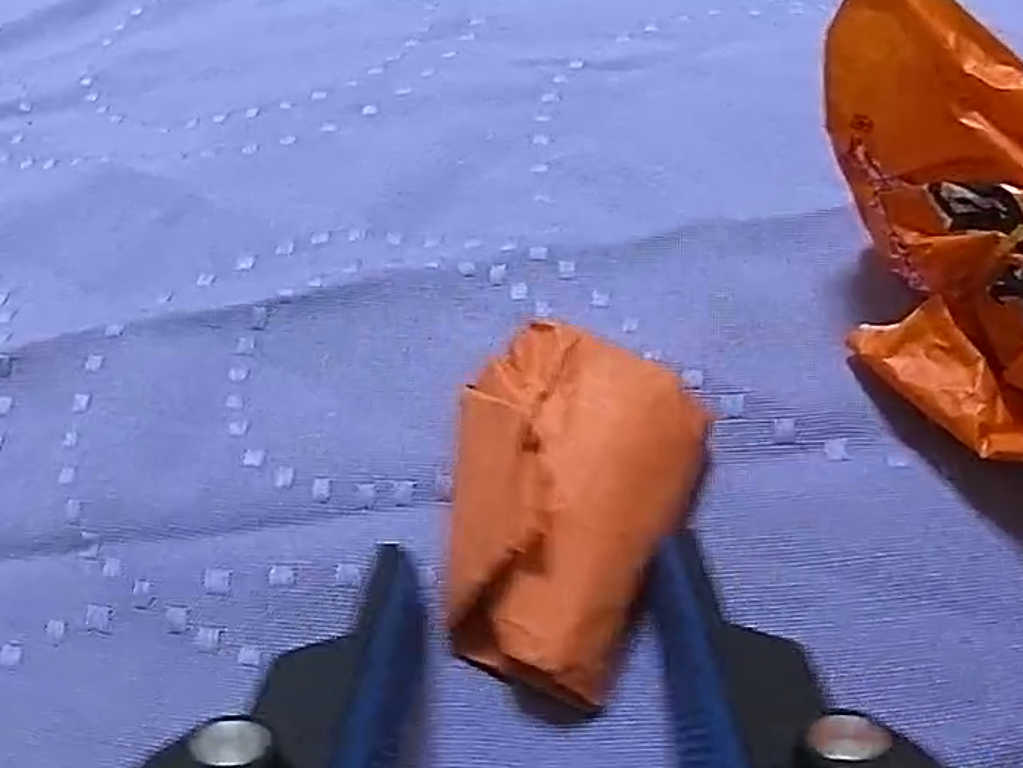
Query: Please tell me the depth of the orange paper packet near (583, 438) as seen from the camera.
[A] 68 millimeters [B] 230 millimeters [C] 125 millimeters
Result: C
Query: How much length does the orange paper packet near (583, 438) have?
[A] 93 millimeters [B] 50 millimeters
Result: B
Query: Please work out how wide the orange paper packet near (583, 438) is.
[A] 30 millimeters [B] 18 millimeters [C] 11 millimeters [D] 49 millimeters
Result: A
